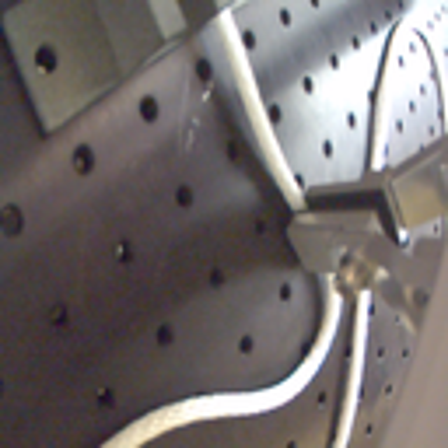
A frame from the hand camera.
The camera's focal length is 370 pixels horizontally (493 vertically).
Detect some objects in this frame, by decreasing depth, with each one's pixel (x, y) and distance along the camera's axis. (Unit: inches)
1. white cable: [383, 96]; 7.3 in
2. white cable: [362, 316]; 6.8 in
3. white cable: [229, 33]; 4.7 in
4. metal plate: [152, 264]; 4.4 in
5. white cable: [159, 421]; 4.2 in
6. metal bracket: [71, 54]; 3.6 in
7. metal plate: [64, 57]; 3.6 in

